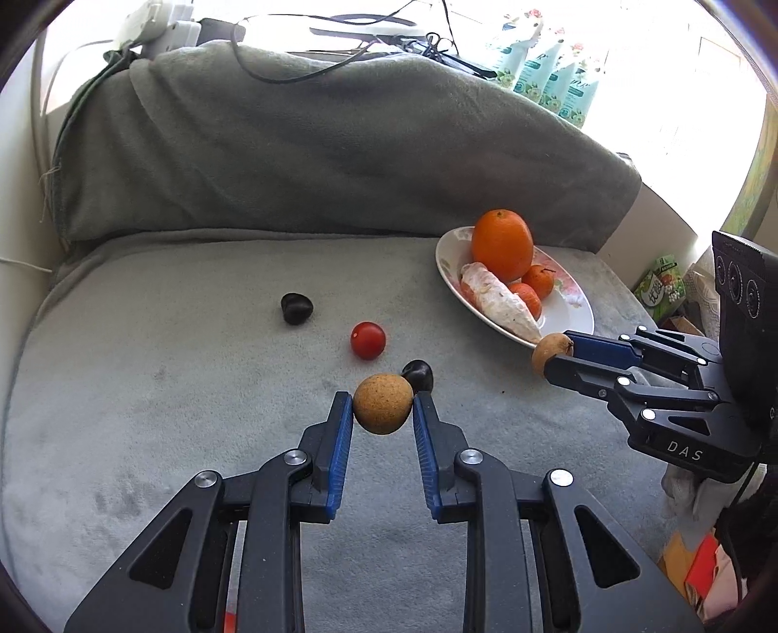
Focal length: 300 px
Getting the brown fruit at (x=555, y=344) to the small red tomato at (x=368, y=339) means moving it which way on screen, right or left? left
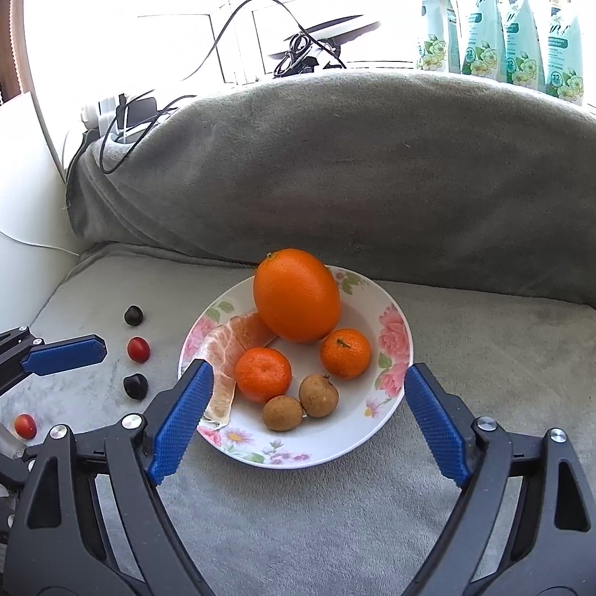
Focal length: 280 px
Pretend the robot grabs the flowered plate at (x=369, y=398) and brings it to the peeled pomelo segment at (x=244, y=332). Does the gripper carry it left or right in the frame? left
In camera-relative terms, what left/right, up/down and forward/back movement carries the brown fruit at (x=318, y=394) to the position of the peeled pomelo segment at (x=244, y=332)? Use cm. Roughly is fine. left: 6 cm / up: 3 cm / forward: 5 cm
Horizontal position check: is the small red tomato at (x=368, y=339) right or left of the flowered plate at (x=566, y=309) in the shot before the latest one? left
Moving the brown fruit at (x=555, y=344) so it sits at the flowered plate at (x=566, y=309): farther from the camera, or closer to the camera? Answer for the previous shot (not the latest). farther
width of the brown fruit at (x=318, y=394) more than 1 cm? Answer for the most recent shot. yes
